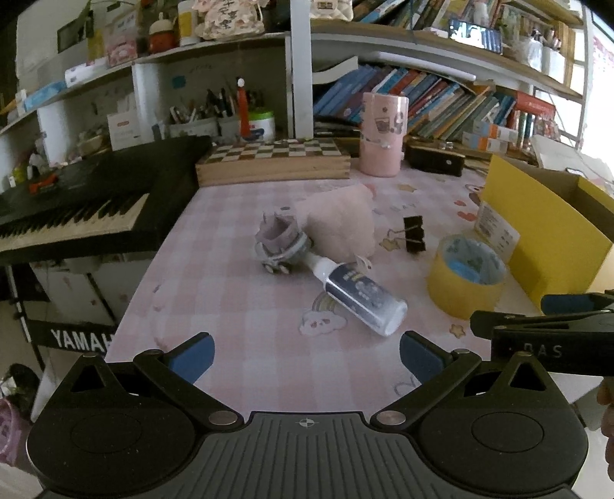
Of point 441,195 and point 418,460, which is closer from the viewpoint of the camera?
point 418,460

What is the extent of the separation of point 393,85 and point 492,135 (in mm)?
311

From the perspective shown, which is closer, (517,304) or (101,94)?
(517,304)

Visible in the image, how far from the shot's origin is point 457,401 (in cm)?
6.1

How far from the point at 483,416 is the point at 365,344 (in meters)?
0.175

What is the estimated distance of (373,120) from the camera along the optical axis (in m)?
0.467

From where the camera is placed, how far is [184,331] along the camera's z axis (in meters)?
0.236

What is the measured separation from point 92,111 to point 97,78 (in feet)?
0.962

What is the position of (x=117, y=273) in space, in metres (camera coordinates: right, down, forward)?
(-0.675, 0.032, 0.849)

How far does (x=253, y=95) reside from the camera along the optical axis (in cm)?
71.1

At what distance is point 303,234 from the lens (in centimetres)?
27.4

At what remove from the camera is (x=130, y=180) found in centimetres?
47.0

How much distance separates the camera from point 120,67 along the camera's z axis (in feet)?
1.576

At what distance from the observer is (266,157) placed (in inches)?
19.02

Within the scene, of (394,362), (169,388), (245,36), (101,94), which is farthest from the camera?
(101,94)

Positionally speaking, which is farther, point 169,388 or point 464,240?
point 464,240

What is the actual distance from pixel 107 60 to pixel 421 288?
898mm

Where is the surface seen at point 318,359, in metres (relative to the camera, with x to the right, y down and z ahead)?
(0.007, 0.074, 0.215)

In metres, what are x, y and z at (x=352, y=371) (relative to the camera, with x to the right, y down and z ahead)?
(0.033, 0.081, 0.206)

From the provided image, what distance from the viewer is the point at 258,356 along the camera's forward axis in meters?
0.217

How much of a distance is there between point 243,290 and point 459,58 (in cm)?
82.7

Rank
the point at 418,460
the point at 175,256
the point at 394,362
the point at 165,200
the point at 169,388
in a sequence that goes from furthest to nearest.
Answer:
the point at 165,200 → the point at 175,256 → the point at 394,362 → the point at 169,388 → the point at 418,460

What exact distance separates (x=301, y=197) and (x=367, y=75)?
41.2 centimetres
